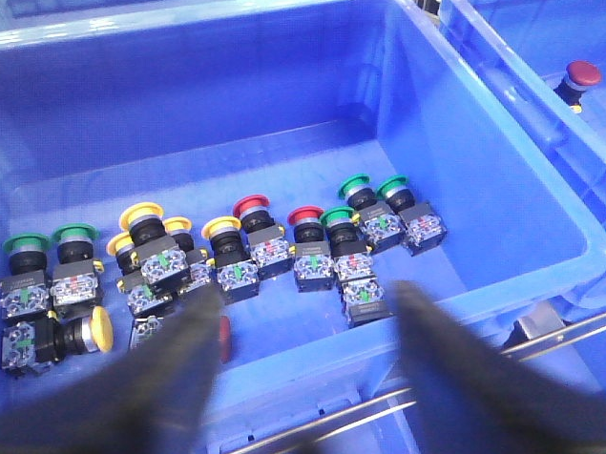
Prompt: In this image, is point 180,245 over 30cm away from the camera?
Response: yes

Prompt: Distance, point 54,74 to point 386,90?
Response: around 31.6cm

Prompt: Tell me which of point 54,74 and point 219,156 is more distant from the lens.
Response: point 219,156

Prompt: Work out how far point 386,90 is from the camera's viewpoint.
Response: around 49.3cm

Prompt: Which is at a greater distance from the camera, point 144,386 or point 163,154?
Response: point 163,154

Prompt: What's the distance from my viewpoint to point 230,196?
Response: around 49.4cm

